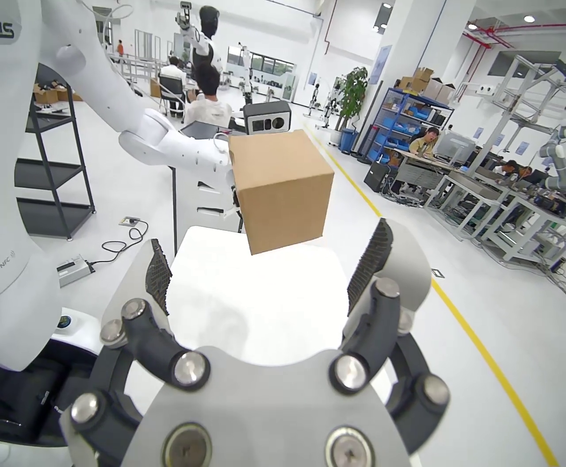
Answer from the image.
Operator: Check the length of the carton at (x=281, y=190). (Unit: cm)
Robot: Approximately 11.6 cm.
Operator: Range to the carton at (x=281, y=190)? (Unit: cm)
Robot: Its depth is about 17.7 cm.
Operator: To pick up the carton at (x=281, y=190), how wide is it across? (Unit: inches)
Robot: Probably around 3.2 in.
